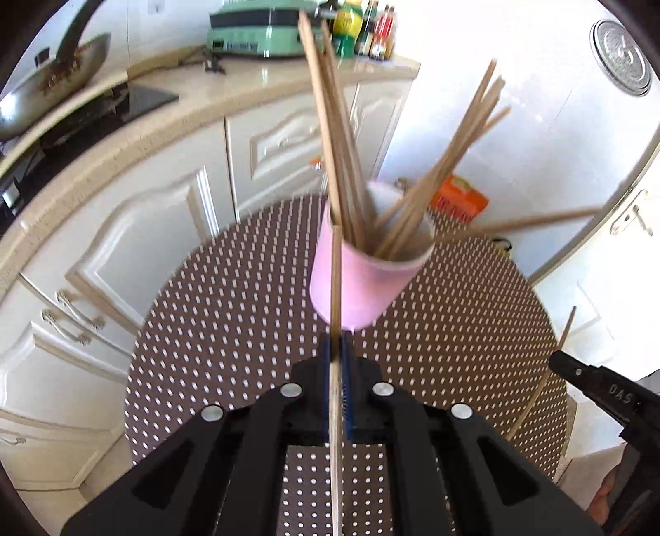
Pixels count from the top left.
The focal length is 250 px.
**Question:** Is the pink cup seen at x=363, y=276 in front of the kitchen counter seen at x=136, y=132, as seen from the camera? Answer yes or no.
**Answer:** Yes

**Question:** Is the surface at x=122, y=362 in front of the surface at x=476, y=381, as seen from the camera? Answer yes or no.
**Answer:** No

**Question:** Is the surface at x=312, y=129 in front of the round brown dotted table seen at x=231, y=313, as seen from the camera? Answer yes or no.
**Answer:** No

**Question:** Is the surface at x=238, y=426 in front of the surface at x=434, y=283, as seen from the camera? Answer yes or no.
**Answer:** Yes

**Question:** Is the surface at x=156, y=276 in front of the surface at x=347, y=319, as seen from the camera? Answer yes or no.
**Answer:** No

